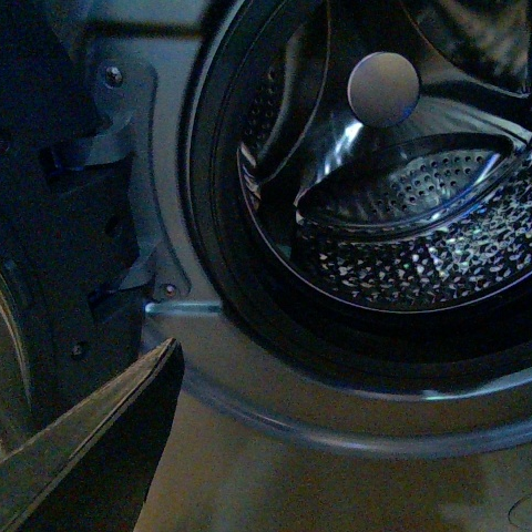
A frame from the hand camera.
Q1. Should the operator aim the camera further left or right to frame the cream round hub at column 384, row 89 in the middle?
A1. right

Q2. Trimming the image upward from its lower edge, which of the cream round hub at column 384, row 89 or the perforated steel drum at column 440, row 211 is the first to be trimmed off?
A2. the perforated steel drum

